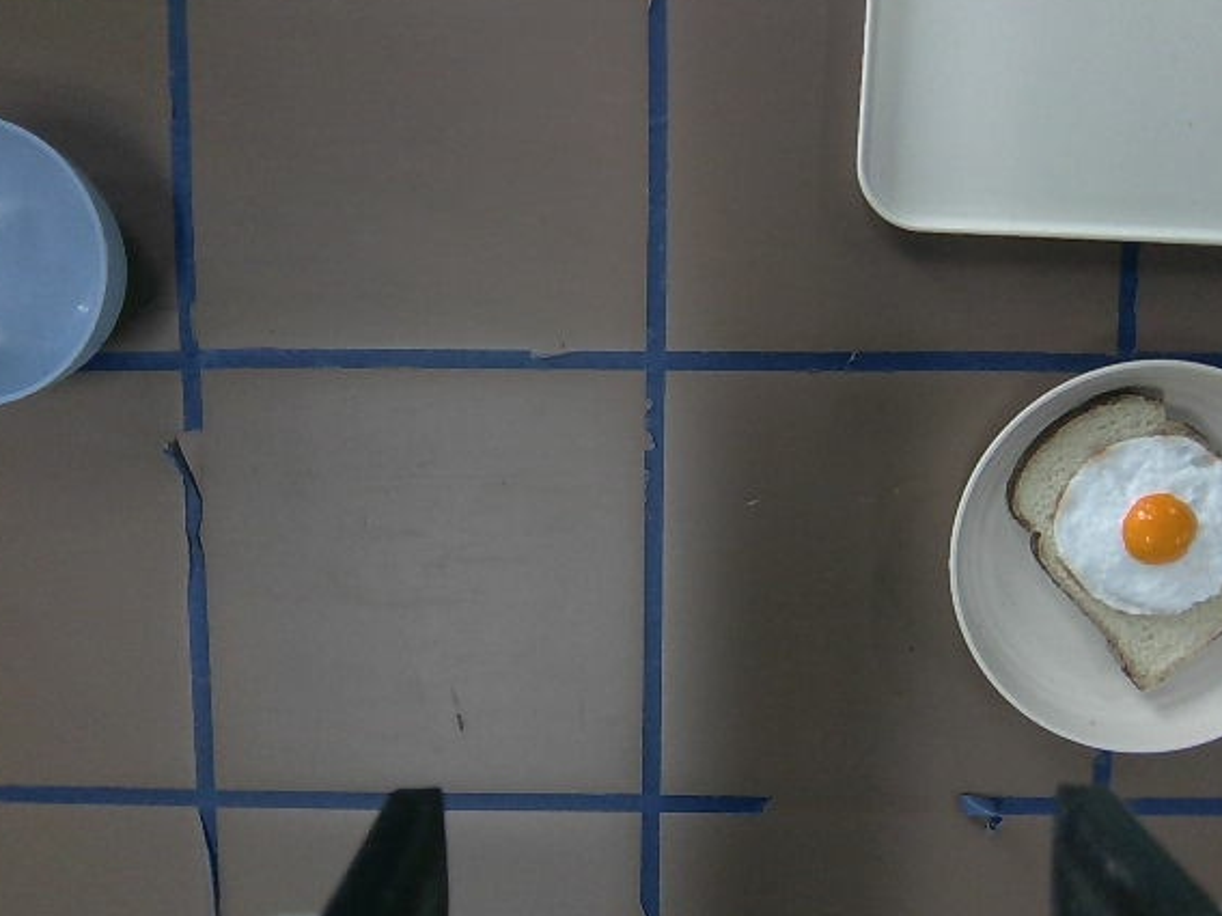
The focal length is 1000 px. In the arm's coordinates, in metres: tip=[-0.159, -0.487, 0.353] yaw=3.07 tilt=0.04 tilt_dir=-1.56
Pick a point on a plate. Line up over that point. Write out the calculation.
Plate: pixel (1003, 647)
Spot straight below the gripper: (695, 513)
Gap right in the picture ~ 0.157 m
Gap up in the picture ~ -0.071 m
Picture right, in the arm's axes = (cos(yaw), sin(yaw)) = (cos(3.07), sin(3.07)) = (-0.997, 0.072)
Picture up, in the arm's axes = (-sin(yaw), cos(yaw)) = (-0.072, -0.997)
Move = gap right * picture right + gap up * picture up = 0.157 * (-0.997, 0.072) + (-0.071) * (-0.072, -0.997) = (-0.151, 0.082) m
Goal = tip + move = (-0.159, -0.487) + (-0.151, 0.082) = (-0.310, -0.405) m
Distance to move = sqrt((-0.151)**2 + 0.082**2) = 0.172 m
Lined up to begin with (within 0.02 m)? 0.172 >= 0.02, so no
